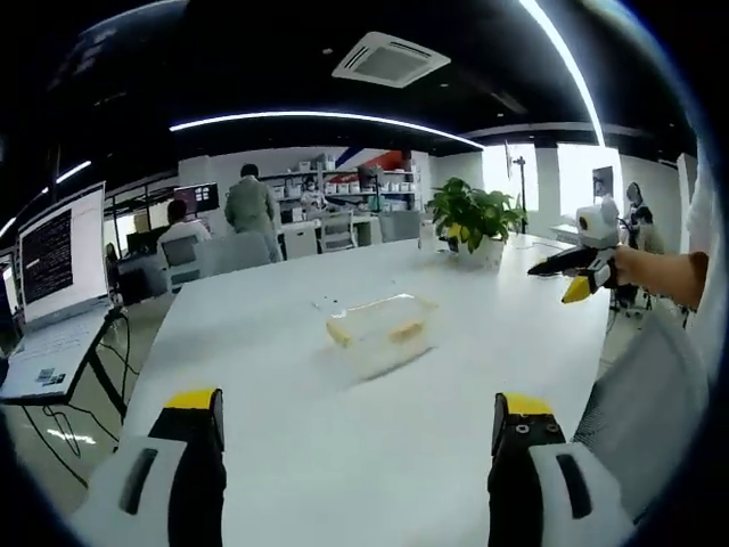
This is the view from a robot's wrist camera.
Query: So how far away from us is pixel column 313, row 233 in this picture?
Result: 3.16 m
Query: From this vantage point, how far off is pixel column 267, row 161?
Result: 5.26 m
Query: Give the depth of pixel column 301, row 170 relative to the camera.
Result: 5.59 m
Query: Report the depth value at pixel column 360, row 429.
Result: 0.26 m
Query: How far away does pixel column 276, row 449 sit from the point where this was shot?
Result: 0.22 m
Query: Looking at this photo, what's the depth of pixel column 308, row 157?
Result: 5.69 m
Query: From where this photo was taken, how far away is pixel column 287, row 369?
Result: 0.37 m
